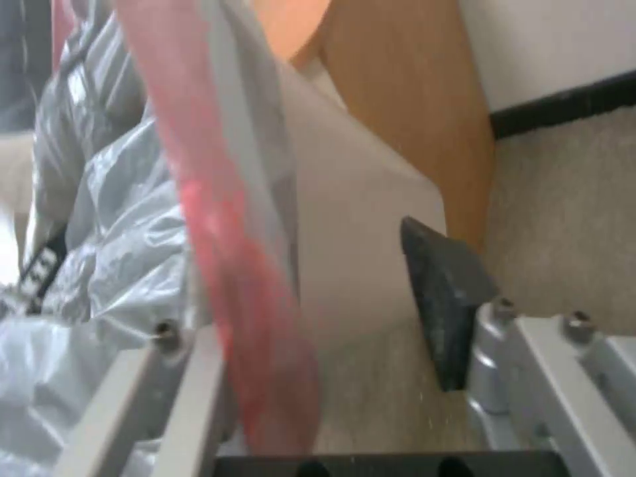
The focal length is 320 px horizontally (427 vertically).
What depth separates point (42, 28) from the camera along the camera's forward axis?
428 millimetres

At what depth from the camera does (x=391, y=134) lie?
0.39 m

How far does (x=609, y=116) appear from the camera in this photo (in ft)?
1.85

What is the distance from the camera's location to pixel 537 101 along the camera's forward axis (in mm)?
616

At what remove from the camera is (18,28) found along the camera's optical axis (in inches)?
16.10

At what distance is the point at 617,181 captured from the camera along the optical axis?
513 mm

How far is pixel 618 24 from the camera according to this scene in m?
0.50

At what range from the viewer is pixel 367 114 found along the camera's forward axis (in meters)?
0.36

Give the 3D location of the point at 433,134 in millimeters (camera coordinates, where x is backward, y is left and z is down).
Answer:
(-477, -171, -116)

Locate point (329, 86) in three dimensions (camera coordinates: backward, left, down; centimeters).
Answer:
(-32.1, -1.1, -11.4)

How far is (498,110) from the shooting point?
2.189ft
